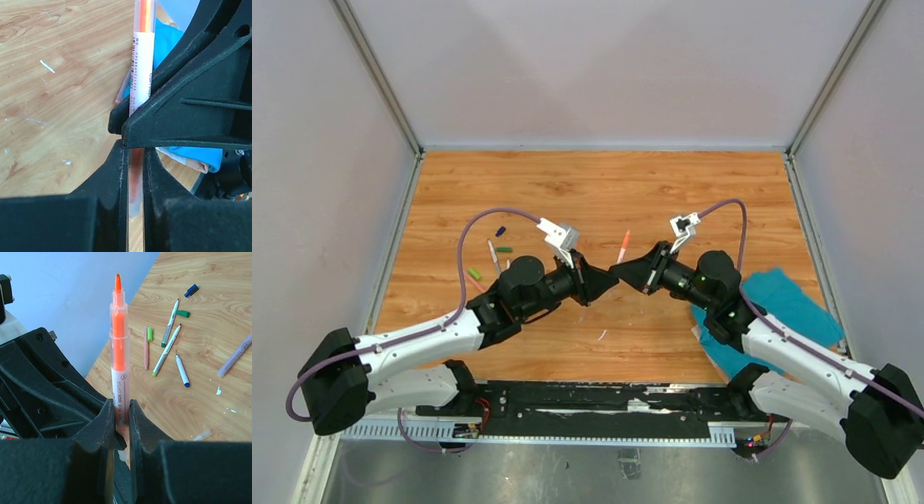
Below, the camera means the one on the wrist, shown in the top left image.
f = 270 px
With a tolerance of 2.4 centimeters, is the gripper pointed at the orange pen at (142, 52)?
No.
